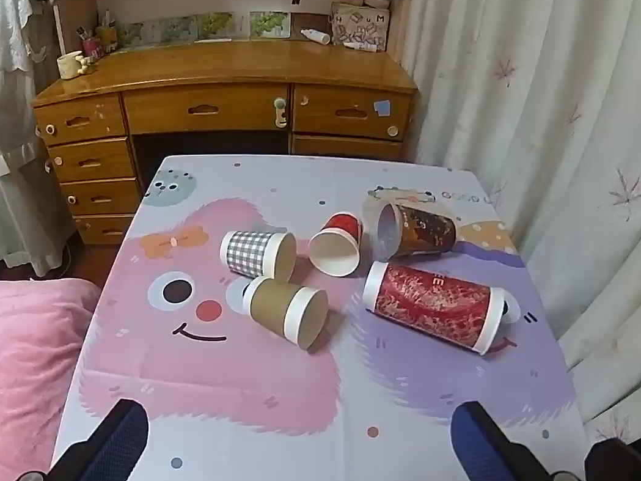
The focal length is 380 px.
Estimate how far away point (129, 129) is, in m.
1.28
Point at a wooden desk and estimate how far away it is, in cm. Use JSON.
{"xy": [224, 93], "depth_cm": 119.1}
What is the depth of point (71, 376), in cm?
62.2
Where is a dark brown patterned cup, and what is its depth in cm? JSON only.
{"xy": [414, 229], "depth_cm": 59.5}
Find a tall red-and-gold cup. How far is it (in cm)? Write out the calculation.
Location: (434, 307)
Opposite edges: (422, 331), (443, 276)
Span in pixels = √((443 - 422)² + (331 - 276)²) = 59 px
Physical span ≈ 8.4 cm
Distance = focal length · physical span / span in pixels = 380 · 8.4 / 59 = 54.1 cm
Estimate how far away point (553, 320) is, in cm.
58.3
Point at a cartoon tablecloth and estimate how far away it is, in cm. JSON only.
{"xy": [249, 453], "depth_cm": 42.5}
